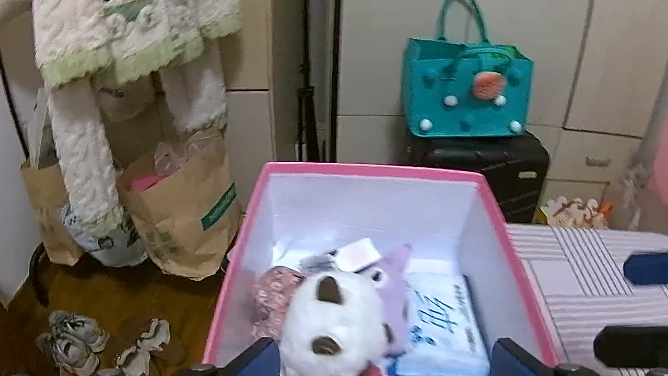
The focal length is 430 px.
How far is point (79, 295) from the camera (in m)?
1.163
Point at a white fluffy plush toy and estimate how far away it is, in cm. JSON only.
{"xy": [334, 332], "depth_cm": 26.2}
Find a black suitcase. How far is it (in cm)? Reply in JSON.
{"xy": [513, 165], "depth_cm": 98.6}
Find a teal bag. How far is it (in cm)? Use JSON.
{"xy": [450, 91], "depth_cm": 89.9}
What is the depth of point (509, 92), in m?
0.918
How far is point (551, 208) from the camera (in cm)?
136.7
